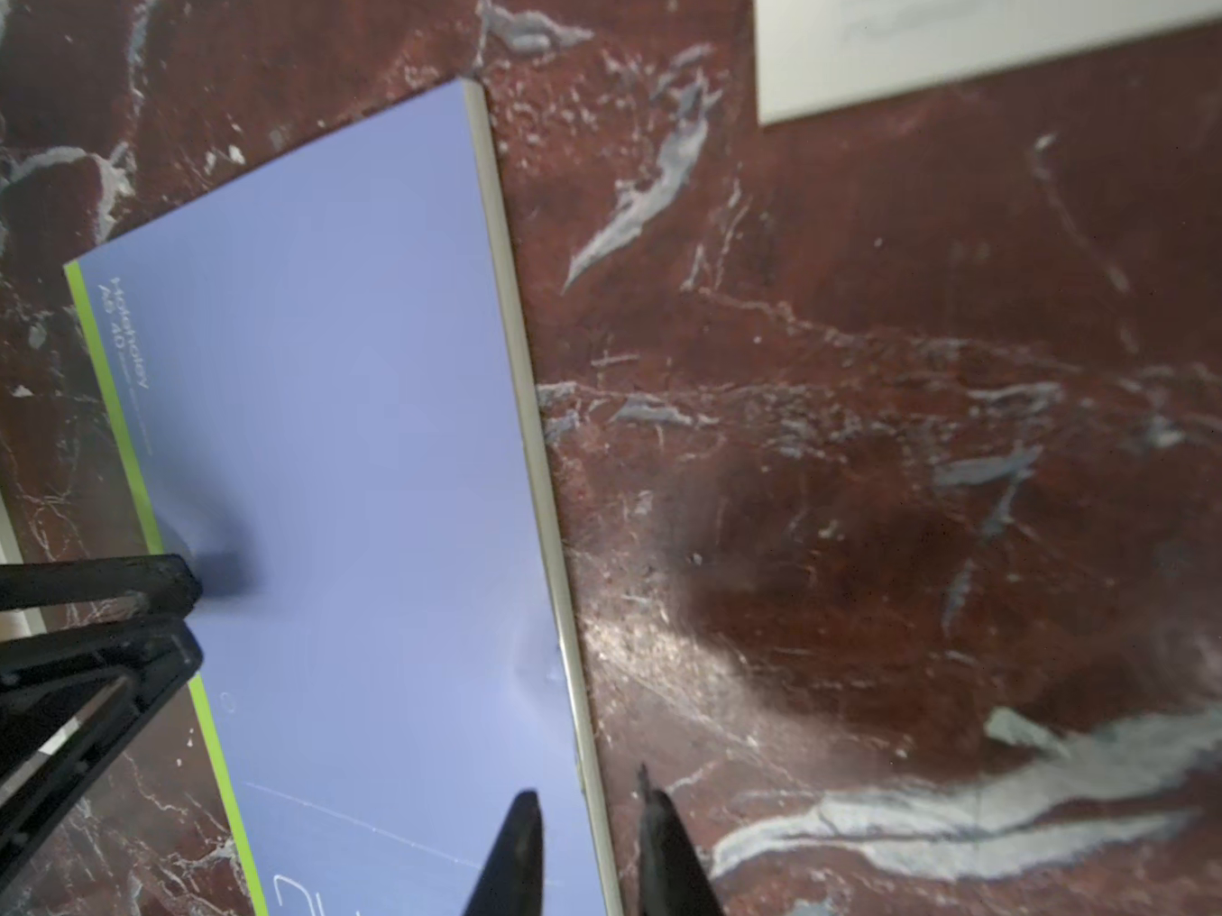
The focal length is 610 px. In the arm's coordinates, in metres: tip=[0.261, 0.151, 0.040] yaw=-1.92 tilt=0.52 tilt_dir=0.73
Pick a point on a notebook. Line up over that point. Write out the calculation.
Notebook: pixel (308, 345)
Going straight down, the gripper lands at: (661, 710)
Gap right in the picture ≈ -0.089 m
Gap up in the picture ≈ 0.066 m
Picture right, in the arm's axes = (cos(yaw), sin(yaw)) = (cos(-1.92), sin(-1.92)) = (-0.342, -0.940)
Picture up, in the arm's axes = (-sin(yaw), cos(yaw)) = (0.940, -0.342)
Move = gap right × picture right + gap up × picture up = -0.089 × (-0.342, -0.940) + 0.066 × (0.940, -0.342) = (0.092, 0.061) m
Target = tip + move = (0.261, 0.151) + (0.092, 0.061) = (0.353, 0.212) m
Distance to move = √(0.092² + 0.061²) = 0.110 m
Lined up already (within 0.02 m)? 0.110 ≥ 0.02, so no
